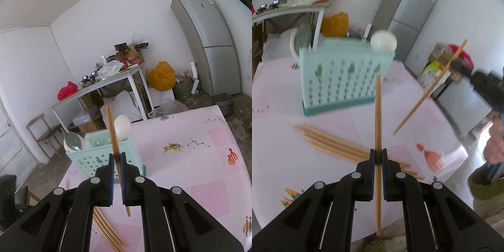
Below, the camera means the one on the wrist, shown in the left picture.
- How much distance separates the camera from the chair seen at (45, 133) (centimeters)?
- Depth: 148.6 centimeters.
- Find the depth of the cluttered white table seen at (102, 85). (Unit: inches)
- About 39.4 inches from the camera.
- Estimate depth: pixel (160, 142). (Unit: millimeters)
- 408 millimeters from the camera.
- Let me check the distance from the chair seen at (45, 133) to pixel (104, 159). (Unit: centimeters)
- I'd say 166.2 centimeters.
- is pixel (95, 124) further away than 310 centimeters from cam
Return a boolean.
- false
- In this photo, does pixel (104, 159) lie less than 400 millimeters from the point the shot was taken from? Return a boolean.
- true
